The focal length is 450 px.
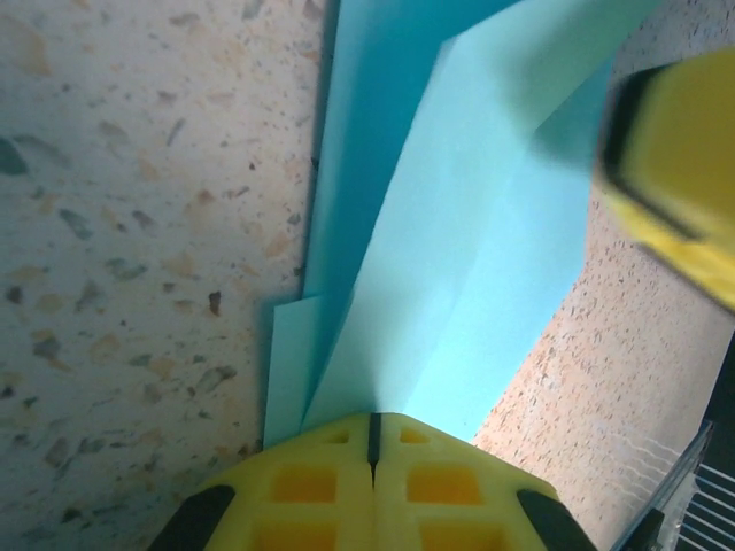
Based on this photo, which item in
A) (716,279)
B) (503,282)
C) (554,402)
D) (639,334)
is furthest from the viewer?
(639,334)

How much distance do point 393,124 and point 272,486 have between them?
60 millimetres

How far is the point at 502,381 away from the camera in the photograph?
0.432ft

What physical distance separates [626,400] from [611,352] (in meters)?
0.062

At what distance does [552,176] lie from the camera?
0.383ft

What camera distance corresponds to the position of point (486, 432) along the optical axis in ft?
0.441

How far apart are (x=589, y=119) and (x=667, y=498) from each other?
497 millimetres

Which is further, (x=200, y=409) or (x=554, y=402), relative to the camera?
(x=554, y=402)

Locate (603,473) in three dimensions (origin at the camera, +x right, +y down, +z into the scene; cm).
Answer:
(13.2, 11.1, 24.8)

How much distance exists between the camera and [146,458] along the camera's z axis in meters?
0.063

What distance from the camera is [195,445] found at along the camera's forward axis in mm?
68

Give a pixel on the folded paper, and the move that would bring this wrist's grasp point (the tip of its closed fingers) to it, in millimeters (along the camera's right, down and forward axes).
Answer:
(482, 230), offset (25, -44, 8)

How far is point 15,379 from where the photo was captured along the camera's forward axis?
0.164 ft

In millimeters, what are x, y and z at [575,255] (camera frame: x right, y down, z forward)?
(66, -6, 141)

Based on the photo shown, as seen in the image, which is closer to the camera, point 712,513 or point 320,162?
point 320,162

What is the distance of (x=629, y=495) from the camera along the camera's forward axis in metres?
0.322

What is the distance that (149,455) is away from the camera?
0.063 metres

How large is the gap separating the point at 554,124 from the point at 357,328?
0.073 metres
